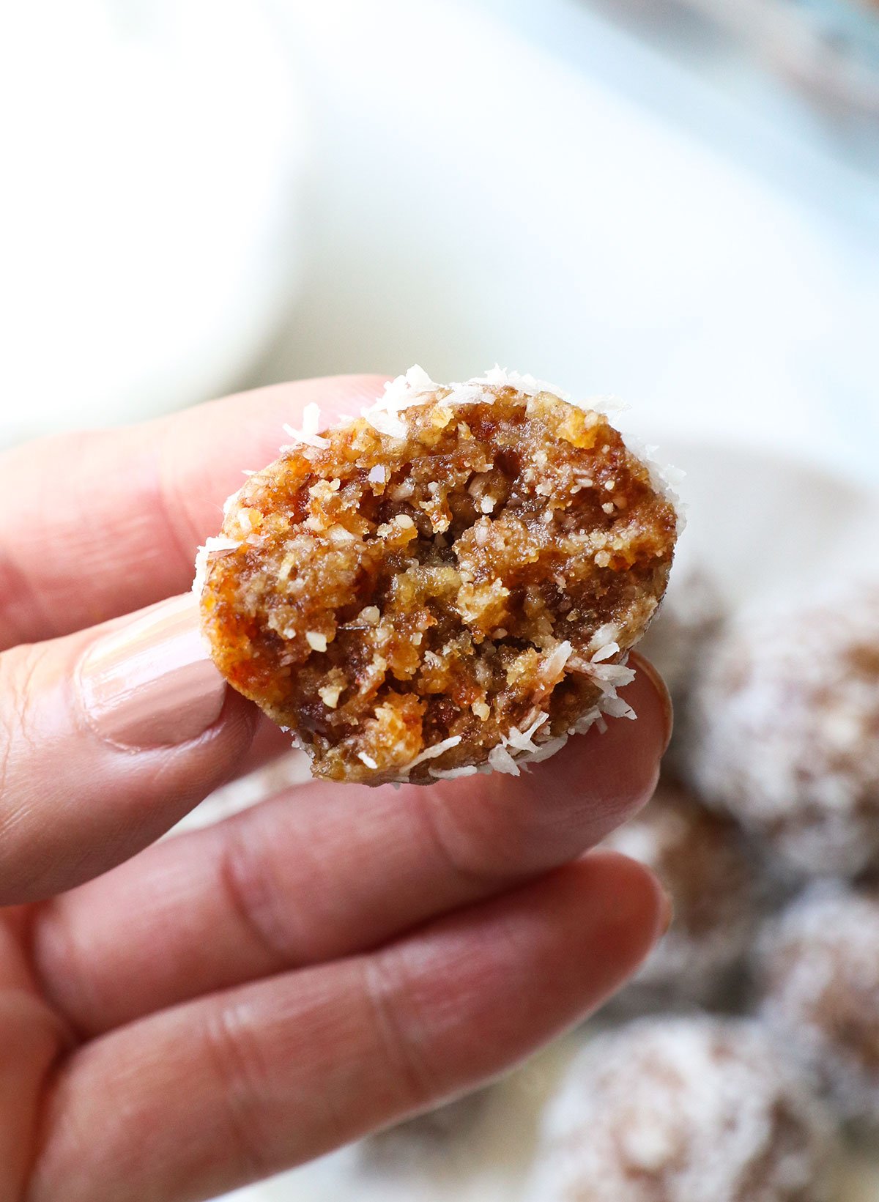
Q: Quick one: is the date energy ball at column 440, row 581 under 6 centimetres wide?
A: Yes.
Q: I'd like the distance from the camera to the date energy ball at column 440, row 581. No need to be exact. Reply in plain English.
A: The depth of the date energy ball at column 440, row 581 is 15 centimetres.
